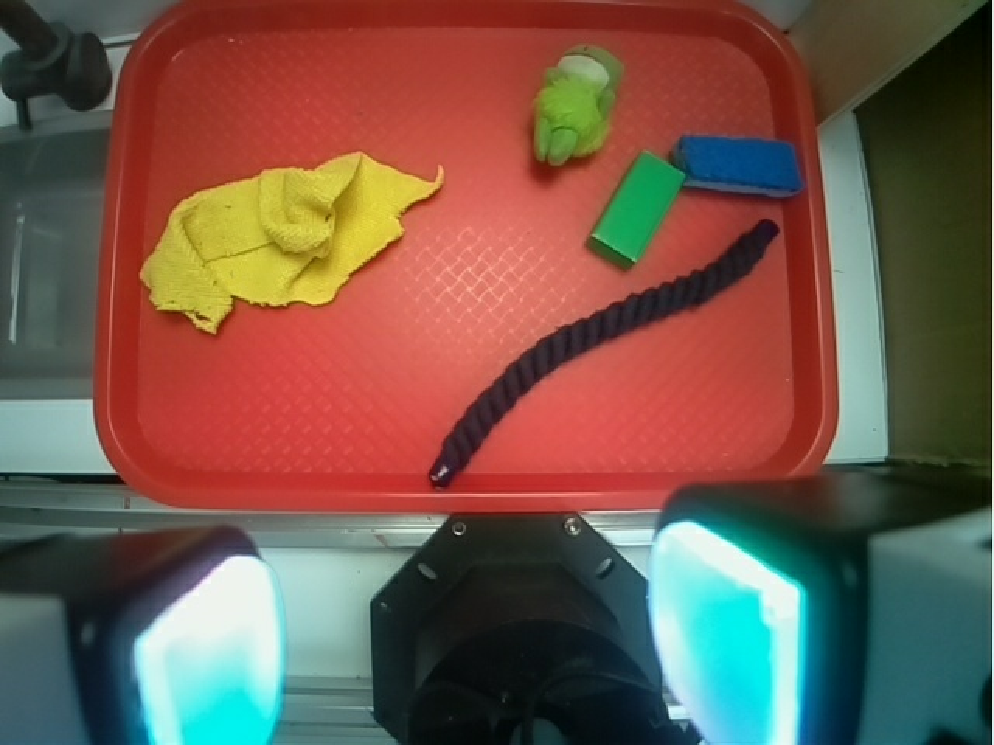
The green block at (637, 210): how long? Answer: around 2.5 in
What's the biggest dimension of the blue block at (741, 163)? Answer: around 2.9 in
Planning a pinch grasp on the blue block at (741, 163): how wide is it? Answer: around 1.2 in
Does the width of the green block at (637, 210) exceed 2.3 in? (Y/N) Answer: N
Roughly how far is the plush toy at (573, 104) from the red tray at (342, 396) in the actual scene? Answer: around 7.8 in
